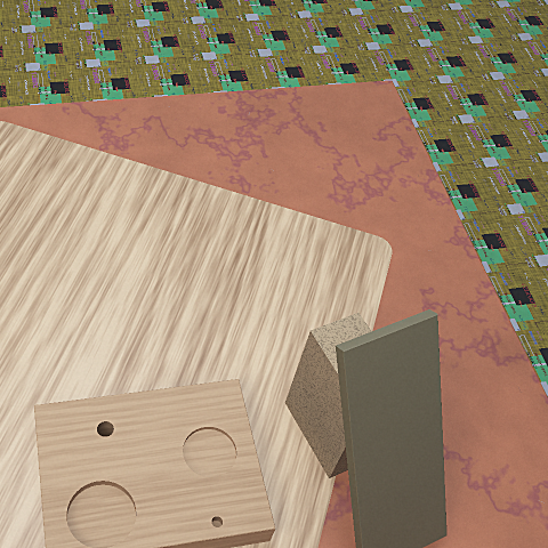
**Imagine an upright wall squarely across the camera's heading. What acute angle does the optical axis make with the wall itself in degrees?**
38

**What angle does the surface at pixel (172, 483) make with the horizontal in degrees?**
0

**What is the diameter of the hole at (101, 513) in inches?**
2

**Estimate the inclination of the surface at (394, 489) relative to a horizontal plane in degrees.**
58

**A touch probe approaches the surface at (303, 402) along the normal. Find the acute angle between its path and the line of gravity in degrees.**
90

